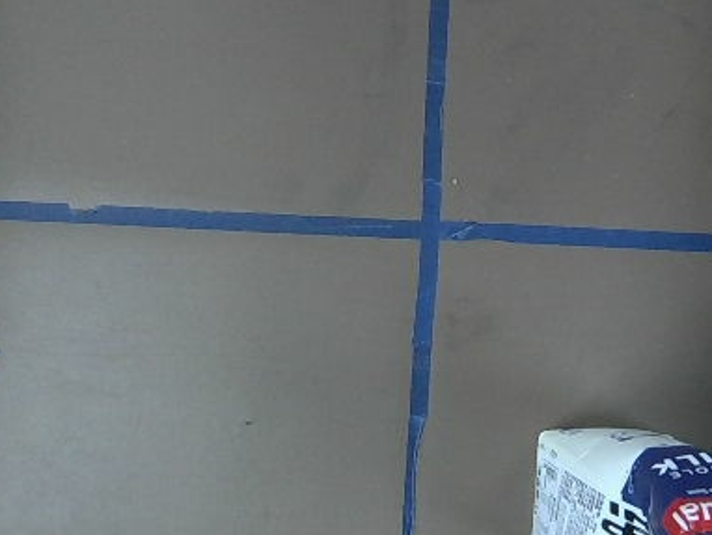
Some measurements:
the depth at pixel <278, 420> in centimetres?
Answer:
47.1 cm
How far is pixel <554, 241> from where the picture was taken in centimetres?
Answer:
46.3 cm
Say the depth of pixel <543, 282>. In centimetres, please.
Answer:
46.5 cm
Camera distance of pixel <388, 485> in centimetres?
Answer:
47.2 cm
